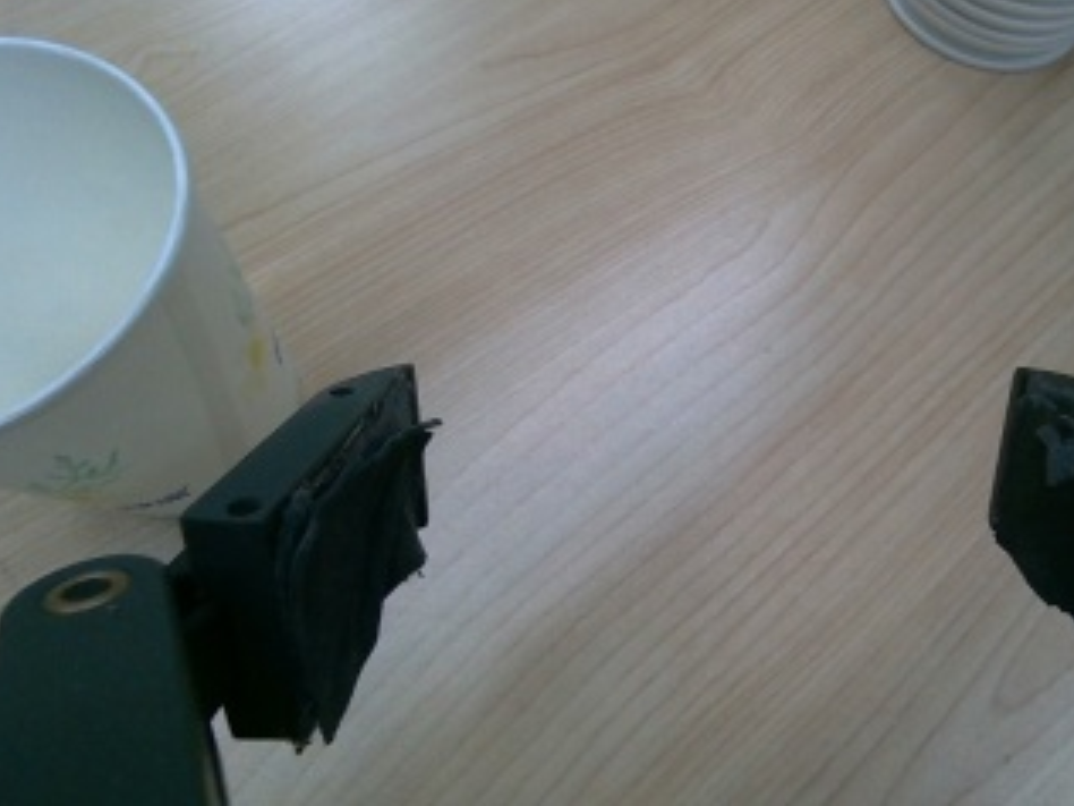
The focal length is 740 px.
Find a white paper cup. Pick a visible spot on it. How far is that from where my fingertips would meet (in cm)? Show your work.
Where the fingertips would meet: at (702, 440), depth ~ 11.2 cm
White paper cup: at (107, 385), depth ~ 10.7 cm
Forward = object depth - fingertip depth = 10.7 - 11.2 = -0.5 cm
Right of the fingertips ~ -8.7 cm
Down from the fingertips ~ -0.8 cm
Total distance = sqrt(forward**2 + right**2 + down**2) = sqrt((-0.5)**2 + (-8.7)**2 + (-0.8)**2) = 8.8 cm
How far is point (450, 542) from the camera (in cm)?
17.2
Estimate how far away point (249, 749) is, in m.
0.153
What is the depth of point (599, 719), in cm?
16.0
